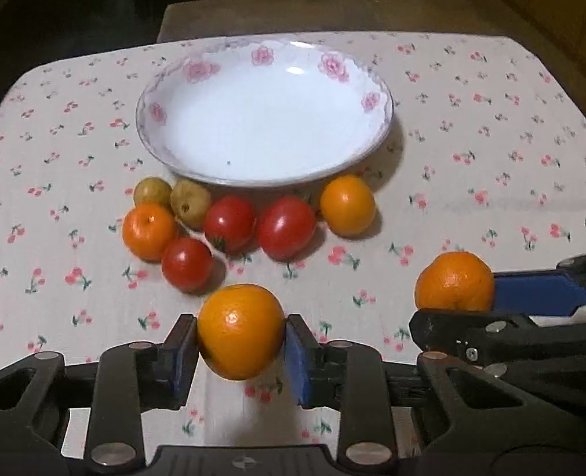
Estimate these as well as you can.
Query: How far off is the tabletop near (506, 115) from whoever took this picture?
Result: Looks like 34.2 cm.
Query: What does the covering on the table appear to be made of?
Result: It looks like fabric or a thin plastic sheet printed with small flowers.
Query: Figure out the depth difference between the white flowered plate near (152, 109) and the closer smooth orange near (242, 329)
Result: 16.2 cm farther.
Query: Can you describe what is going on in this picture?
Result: A dark gripper is reaching over a table covered with a floral-patterned cloth, with a round orange fruit between its jaws. Small red, orange and greenish round items sit near a white plate with pink flowers on its rim. Another orange item is at the right, next to a dark object with a blue part.
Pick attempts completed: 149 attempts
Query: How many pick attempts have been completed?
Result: 149 attempts have been completed.
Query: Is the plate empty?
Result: Yes, it's empty.
